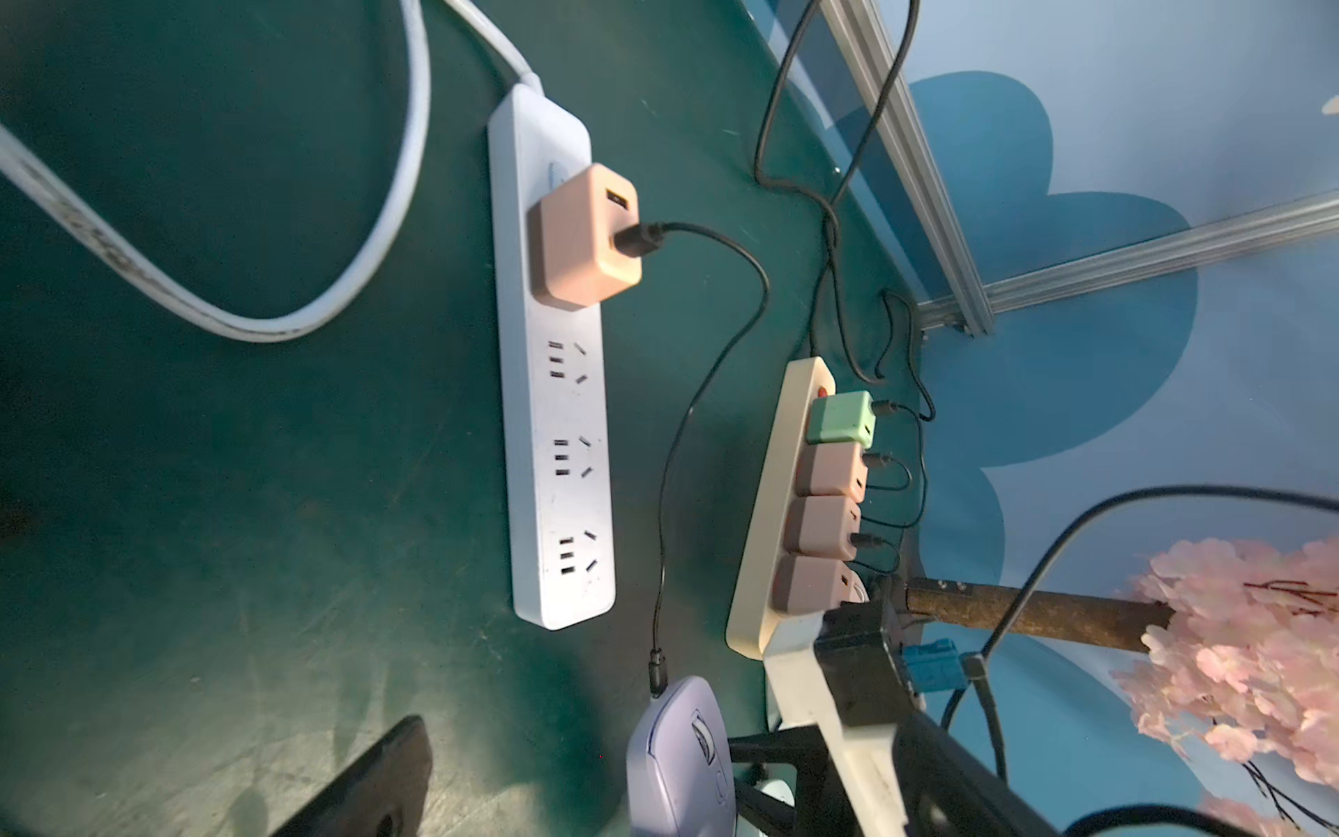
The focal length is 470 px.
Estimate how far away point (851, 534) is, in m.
0.33
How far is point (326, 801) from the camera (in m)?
0.07
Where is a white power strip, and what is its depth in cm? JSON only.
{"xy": [560, 515], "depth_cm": 20.9}
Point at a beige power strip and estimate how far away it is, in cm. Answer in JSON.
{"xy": [806, 381], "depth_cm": 39.9}
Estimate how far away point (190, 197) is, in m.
0.15
